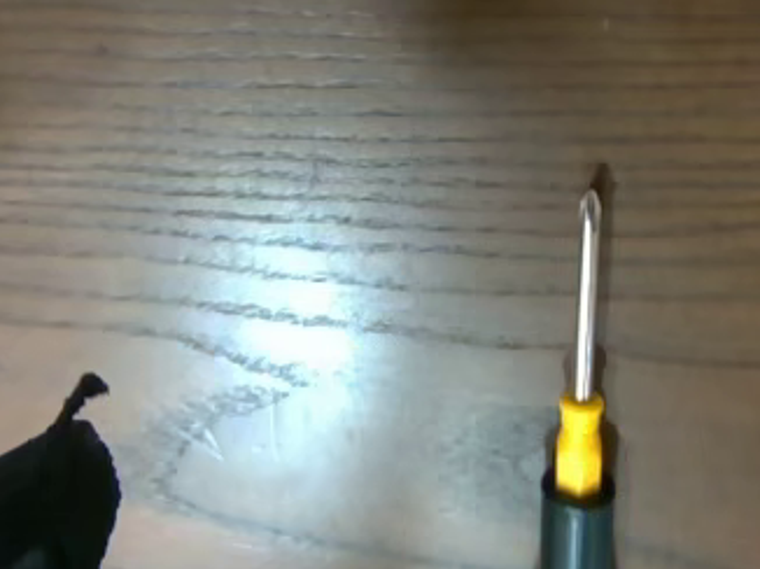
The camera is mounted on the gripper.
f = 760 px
Q: is the screwdriver at (576, 556) left of the jaws
Return JSON.
A: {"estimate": false}
Q: How far does the hand have to reach forward to get level with the screwdriver at (576, 556) in cm? Return JSON.
A: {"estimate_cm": 5.8}
Q: Should the arm shift up or down, in the image from its camera, to be aimed at the screwdriver at (576, 556)? Return JSON.
A: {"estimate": "down"}
